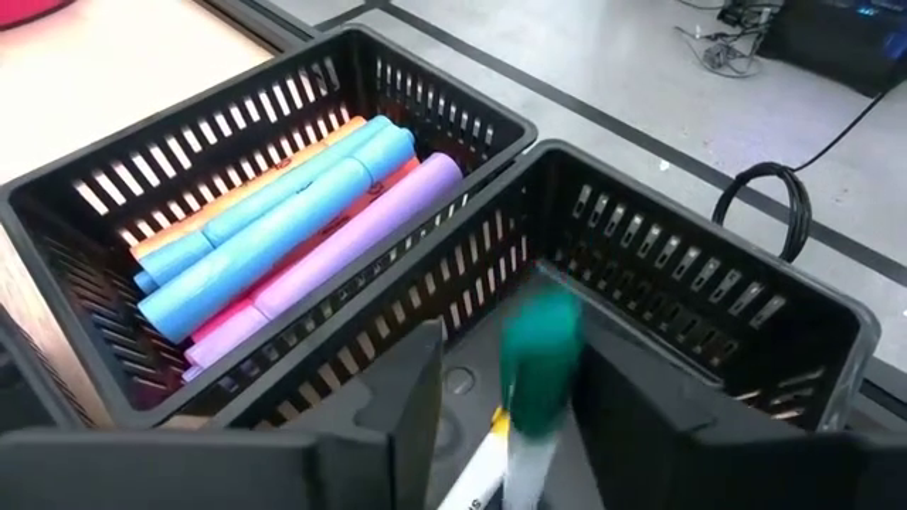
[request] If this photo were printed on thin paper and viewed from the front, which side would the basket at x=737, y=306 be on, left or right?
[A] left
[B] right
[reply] [B] right
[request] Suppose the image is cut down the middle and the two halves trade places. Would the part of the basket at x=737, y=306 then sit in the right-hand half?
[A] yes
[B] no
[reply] [B] no
